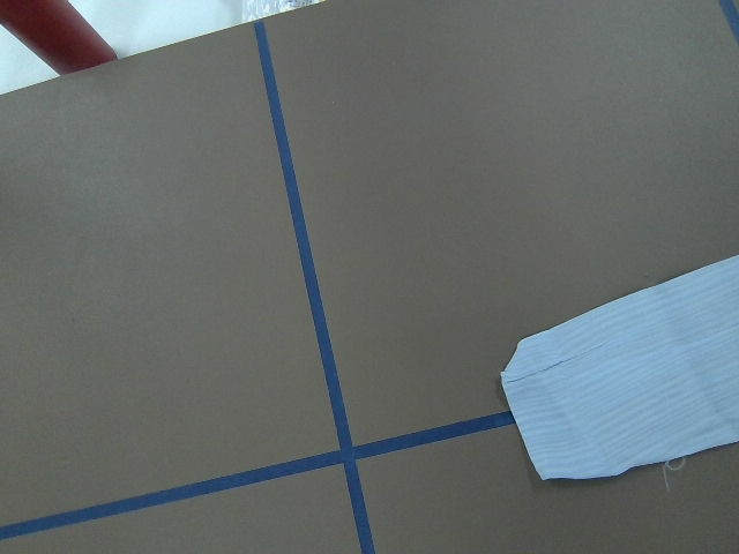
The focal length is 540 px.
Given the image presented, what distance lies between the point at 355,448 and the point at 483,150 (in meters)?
0.267

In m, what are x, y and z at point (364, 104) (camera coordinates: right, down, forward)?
(-0.005, -0.157, 0.480)

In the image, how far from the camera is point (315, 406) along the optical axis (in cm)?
42.8

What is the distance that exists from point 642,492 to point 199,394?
1.138 ft

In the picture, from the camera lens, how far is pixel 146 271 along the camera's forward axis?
0.470 meters

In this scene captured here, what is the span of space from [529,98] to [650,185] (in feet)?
0.404

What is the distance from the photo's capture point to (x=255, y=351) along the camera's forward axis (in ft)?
1.453

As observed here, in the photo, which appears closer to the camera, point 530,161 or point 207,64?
point 530,161

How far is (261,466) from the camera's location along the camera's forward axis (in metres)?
0.423

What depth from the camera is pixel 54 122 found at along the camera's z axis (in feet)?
1.689

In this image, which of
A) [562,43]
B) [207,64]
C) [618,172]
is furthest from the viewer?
[207,64]

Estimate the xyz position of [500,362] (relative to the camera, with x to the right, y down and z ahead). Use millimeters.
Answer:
(102, 65, 419)

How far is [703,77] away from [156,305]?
1.645 ft

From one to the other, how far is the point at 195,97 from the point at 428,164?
22.9 centimetres

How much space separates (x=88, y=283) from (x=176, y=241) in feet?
0.283

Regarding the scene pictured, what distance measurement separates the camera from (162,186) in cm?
48.6

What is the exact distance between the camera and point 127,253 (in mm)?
476

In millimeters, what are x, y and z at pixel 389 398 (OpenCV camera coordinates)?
(15, 93, 422)

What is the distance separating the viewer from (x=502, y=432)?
408 mm

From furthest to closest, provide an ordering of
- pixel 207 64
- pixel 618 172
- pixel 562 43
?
pixel 207 64
pixel 562 43
pixel 618 172

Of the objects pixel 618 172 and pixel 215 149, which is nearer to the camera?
pixel 618 172

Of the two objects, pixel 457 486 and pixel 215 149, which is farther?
pixel 215 149

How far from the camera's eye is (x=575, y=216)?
43.6 cm
